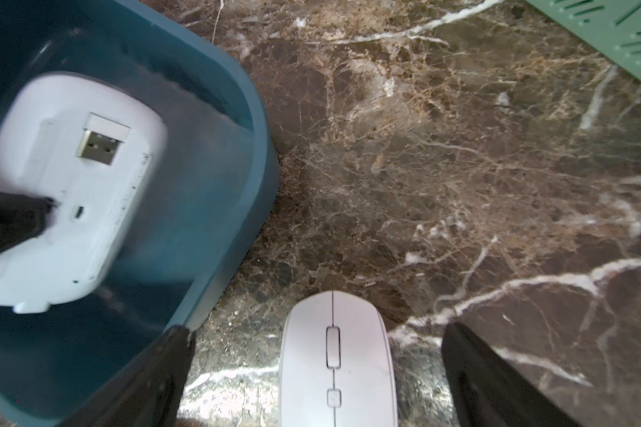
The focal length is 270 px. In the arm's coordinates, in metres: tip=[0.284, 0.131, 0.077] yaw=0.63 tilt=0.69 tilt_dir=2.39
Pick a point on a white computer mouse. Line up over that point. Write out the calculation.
White computer mouse: at (335, 368)
Spot straight below the gripper: (328, 312)
Offset right in the picture ≈ 0.005 m
Offset up in the picture ≈ -0.022 m
Picture right, in the arm's axes = (cos(yaw), sin(yaw)) = (cos(0.63), sin(0.63)) = (0.808, 0.589)
Picture up, in the arm's axes = (-sin(yaw), cos(yaw)) = (-0.589, 0.808)
Move = offset right × picture right + offset up × picture up = 0.005 × (0.808, 0.589) + (-0.022) × (-0.589, 0.808) = (0.017, -0.015) m
Target = tip + move = (0.284, 0.131) + (0.017, -0.015) = (0.301, 0.116) m
Distance to move = √(0.017² + (-0.015)²) = 0.023 m
Lined up to begin with (within 0.02 m)? 0.023 ≥ 0.02, so no
